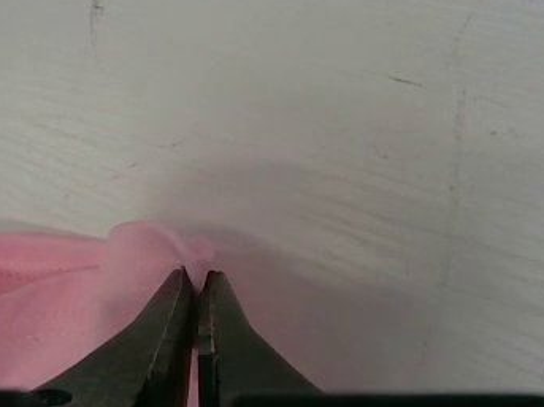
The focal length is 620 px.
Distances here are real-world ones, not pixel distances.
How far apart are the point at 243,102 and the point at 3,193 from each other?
3.50 inches

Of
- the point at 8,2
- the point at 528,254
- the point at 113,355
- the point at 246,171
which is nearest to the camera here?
the point at 113,355

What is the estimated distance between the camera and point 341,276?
0.175m

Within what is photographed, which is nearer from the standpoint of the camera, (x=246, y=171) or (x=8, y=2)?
(x=246, y=171)

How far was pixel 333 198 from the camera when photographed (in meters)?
0.177

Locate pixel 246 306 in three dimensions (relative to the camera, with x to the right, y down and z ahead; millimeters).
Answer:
(-8, 30, 181)

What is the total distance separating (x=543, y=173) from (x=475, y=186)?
17 millimetres

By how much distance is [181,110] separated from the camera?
0.191 metres

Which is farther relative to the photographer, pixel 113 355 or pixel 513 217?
pixel 513 217

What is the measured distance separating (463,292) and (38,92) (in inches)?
5.81

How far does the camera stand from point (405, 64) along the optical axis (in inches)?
6.92

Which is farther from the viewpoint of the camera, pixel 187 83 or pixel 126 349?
pixel 187 83

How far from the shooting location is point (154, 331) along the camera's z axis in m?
0.103

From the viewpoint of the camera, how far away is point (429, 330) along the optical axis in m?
0.168

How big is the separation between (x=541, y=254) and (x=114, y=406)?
127mm

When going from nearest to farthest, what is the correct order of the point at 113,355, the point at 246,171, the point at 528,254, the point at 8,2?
1. the point at 113,355
2. the point at 528,254
3. the point at 246,171
4. the point at 8,2

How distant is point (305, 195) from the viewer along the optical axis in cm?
17.9

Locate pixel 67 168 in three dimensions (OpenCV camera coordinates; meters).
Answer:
(-0.067, -0.011, 0.200)

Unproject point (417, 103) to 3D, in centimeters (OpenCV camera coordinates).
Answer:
(4.0, -2.7, 17.4)

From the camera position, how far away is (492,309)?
0.165 metres

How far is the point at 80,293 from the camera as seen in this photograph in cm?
18.7

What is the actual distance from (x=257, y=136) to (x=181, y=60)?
1.39 inches

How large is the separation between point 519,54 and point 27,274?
0.518 ft
